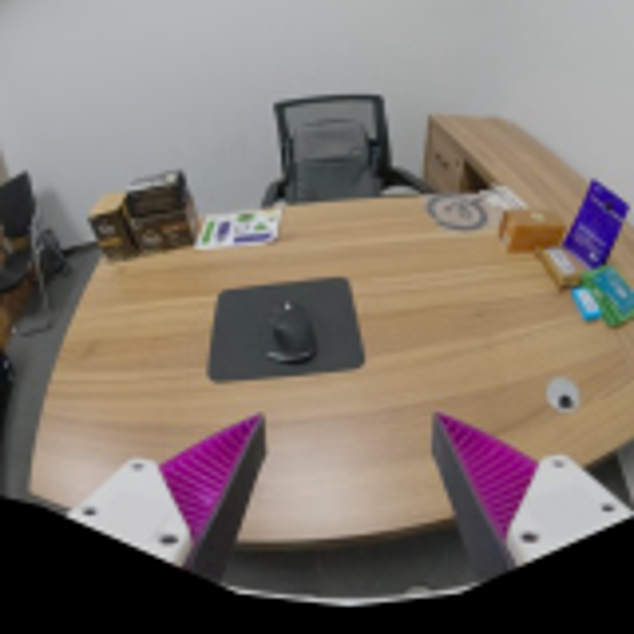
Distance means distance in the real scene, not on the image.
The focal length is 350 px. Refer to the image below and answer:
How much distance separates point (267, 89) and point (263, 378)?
1.60 m

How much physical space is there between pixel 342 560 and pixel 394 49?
2.23 m

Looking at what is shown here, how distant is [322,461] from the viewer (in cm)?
44.8

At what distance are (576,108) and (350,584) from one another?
1.89 meters

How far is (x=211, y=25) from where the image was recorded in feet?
3.89

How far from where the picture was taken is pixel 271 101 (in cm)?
155.9

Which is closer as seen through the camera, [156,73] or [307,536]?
[307,536]

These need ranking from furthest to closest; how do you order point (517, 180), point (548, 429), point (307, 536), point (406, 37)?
1. point (406, 37)
2. point (517, 180)
3. point (548, 429)
4. point (307, 536)

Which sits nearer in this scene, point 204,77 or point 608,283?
point 608,283

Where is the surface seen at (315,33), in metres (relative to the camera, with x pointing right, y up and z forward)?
(-0.049, 1.382, 1.281)

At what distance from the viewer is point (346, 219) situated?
0.81 metres

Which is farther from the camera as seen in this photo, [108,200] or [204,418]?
[108,200]

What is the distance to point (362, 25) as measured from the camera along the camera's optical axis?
1.25 meters

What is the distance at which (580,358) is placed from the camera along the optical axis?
496 millimetres

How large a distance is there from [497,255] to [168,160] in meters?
1.83

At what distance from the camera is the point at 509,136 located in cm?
118.6

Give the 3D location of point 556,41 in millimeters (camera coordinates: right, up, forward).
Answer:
(944, 1105, 776)

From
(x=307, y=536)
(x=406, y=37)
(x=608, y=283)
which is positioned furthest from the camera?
(x=406, y=37)

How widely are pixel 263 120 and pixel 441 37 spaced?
42.53 inches

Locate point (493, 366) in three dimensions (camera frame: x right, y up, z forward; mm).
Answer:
(287, -86, 515)

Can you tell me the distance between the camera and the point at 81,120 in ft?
4.67

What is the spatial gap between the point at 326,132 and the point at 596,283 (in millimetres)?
961

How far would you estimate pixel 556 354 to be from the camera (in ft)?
1.67
